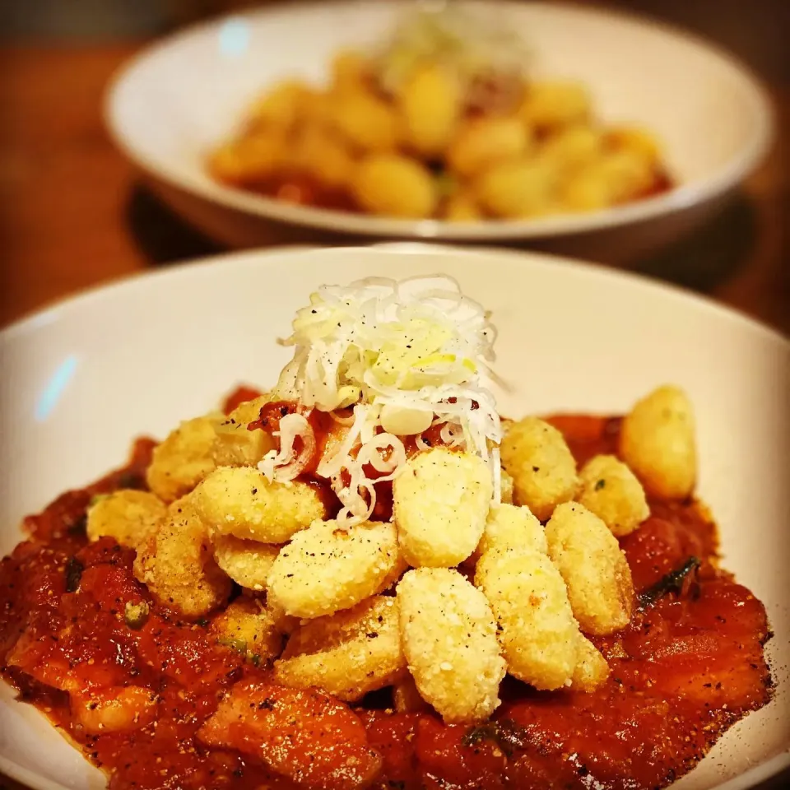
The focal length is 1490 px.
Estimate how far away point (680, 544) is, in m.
0.342
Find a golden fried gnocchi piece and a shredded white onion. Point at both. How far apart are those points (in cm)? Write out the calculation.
Golden fried gnocchi piece: pixel (450, 643), depth ~ 28.5 cm
Shredded white onion: pixel (388, 372), depth ~ 30.3 cm
Gap in the image plane ~ 5.4 cm
Depth gap = 30.3 - 28.5 = 1.8 cm
Distance = sqrt(gap in the image plane**2 + depth gap**2) = sqrt(5.4**2 + 1.8**2) = 5.7 cm
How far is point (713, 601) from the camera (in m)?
0.331
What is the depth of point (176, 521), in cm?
31.9
